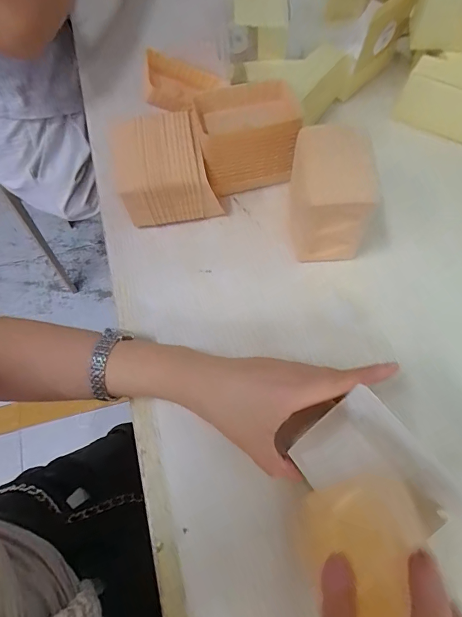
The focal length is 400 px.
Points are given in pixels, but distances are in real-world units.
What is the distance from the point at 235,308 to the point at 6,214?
1.29m

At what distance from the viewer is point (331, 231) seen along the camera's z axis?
0.35 metres

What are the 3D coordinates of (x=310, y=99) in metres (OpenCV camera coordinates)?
(0.086, -0.224, 0.428)

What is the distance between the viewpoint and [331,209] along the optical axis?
0.32 m

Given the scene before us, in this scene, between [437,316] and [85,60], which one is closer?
[437,316]

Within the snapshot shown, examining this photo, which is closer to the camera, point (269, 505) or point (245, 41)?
point (269, 505)

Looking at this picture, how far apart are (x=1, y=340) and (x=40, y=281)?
101.9 cm

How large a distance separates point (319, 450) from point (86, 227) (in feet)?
3.83

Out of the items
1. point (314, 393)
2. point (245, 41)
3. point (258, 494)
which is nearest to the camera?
point (314, 393)

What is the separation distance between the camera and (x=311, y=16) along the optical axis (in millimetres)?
586

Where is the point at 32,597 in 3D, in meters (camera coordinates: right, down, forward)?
(-0.142, 0.206, 0.284)

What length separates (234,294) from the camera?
396mm

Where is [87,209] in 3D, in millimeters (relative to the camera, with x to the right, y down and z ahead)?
(-267, -185, 741)

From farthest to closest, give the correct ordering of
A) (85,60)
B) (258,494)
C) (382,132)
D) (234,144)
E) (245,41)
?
1. (85,60)
2. (245,41)
3. (382,132)
4. (234,144)
5. (258,494)

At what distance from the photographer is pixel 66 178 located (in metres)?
0.69

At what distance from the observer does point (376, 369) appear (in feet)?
0.94

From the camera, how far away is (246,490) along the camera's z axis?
1.052 ft

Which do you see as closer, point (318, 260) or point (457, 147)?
point (318, 260)

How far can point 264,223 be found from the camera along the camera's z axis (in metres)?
0.42

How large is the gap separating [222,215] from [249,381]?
0.20 m

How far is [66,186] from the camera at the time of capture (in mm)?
696

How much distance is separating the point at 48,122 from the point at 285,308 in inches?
21.84

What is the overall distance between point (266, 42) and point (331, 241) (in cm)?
23.1
